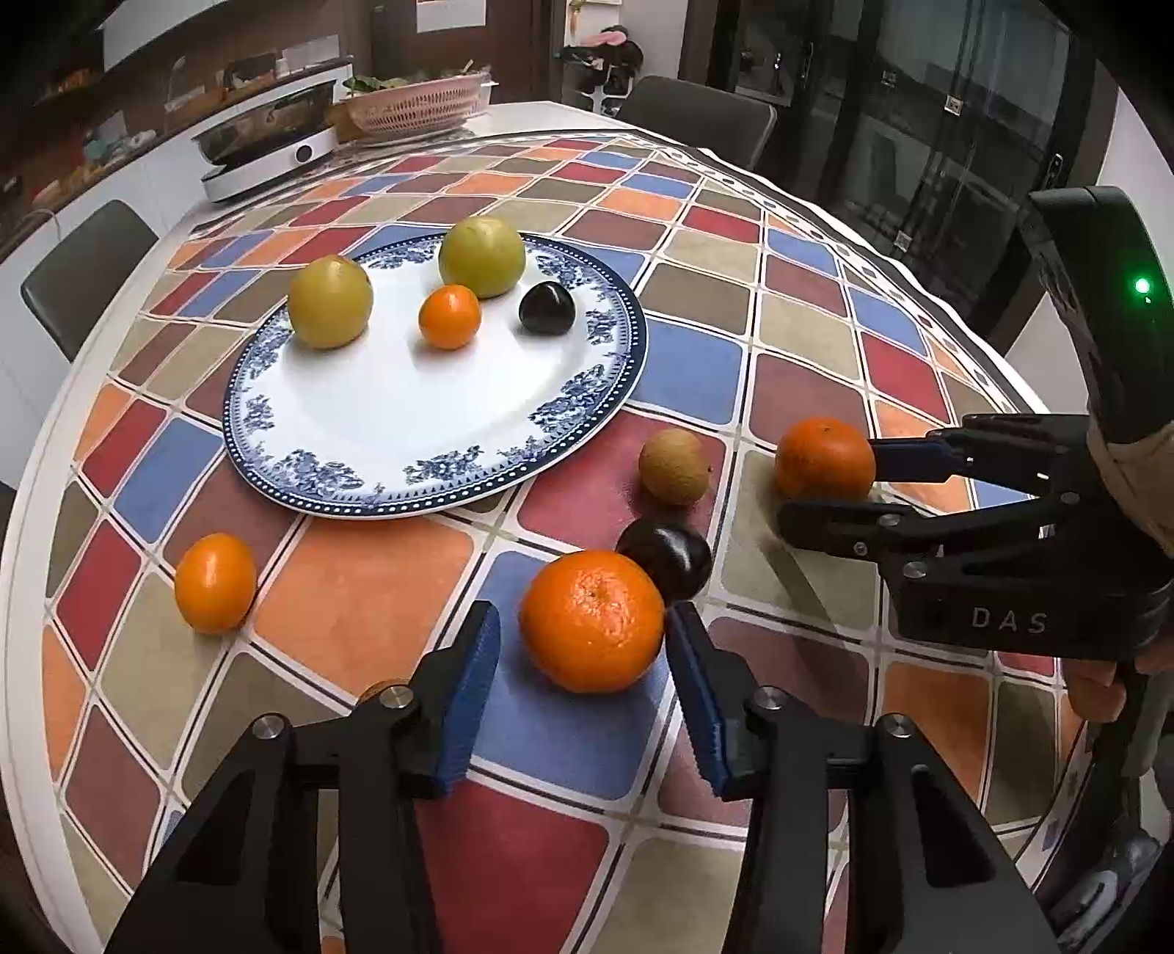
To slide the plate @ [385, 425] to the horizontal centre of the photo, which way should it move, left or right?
right
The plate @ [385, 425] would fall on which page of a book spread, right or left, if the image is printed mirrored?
right
